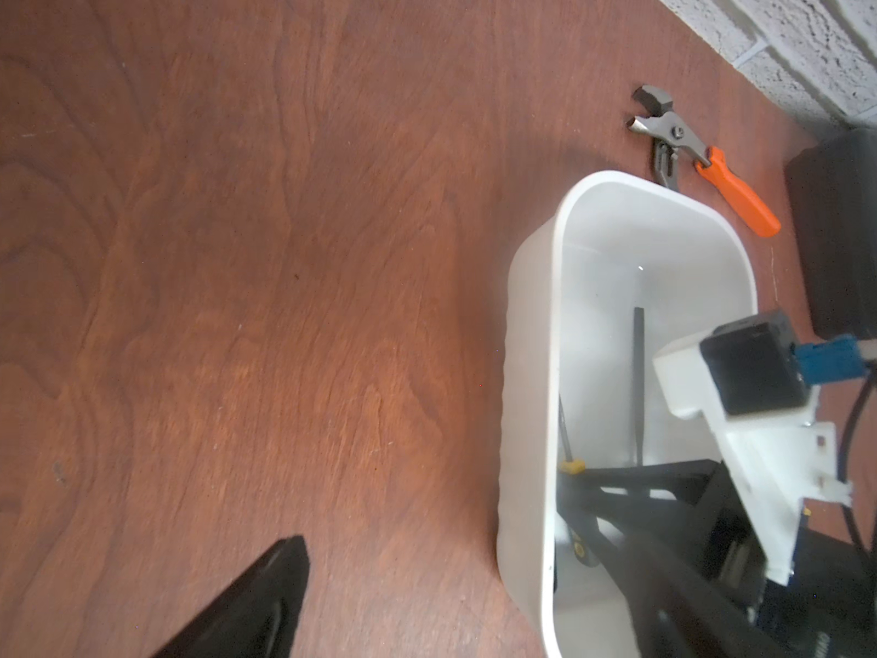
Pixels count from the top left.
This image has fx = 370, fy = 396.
how far should the hand go to the side and up or down to be in front of the white storage box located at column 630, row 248
=> Right by 4.6 inches; up by 0.7 inches
If we only count the gripper's forward direction, how far is the white storage box from the fingertips?
=> 8.1 inches
